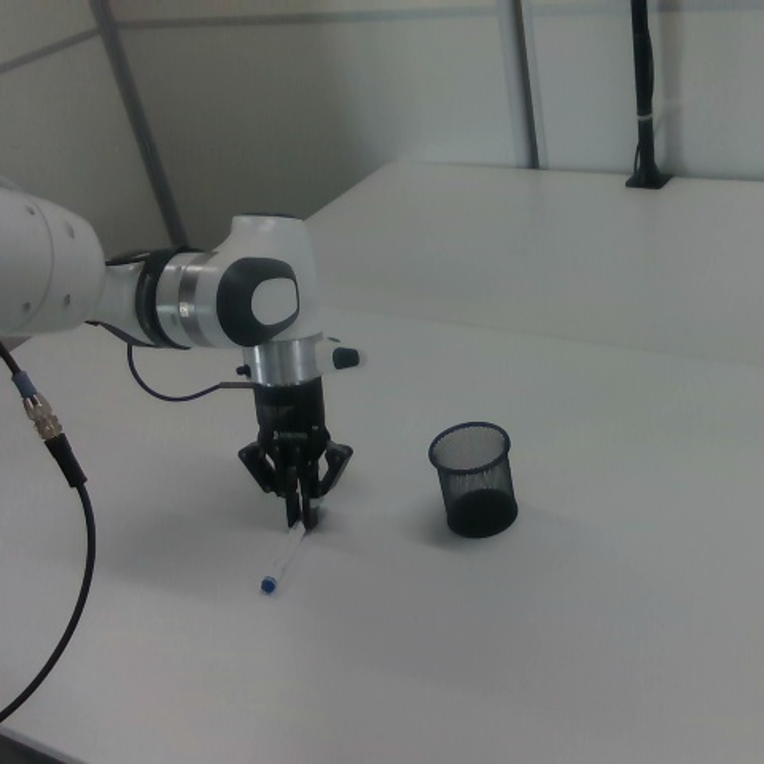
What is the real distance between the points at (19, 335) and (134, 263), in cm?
24.5
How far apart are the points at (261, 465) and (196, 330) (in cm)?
22.7
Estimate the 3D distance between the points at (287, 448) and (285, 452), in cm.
0.6
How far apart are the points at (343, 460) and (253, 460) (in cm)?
10.9
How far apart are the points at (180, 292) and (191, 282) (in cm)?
1.5
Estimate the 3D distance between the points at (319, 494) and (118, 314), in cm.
29.5
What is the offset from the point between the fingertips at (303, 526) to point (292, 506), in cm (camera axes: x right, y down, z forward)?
-1.0, -2.4, -1.1
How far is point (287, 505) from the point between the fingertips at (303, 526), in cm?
3.4
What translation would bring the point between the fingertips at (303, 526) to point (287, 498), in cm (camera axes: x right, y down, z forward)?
-1.6, -3.3, -1.3
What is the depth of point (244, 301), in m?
0.929
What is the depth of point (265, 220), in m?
0.993
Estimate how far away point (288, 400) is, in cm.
104.7
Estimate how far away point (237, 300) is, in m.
0.926
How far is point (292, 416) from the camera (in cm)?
105.2
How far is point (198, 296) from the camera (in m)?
0.924
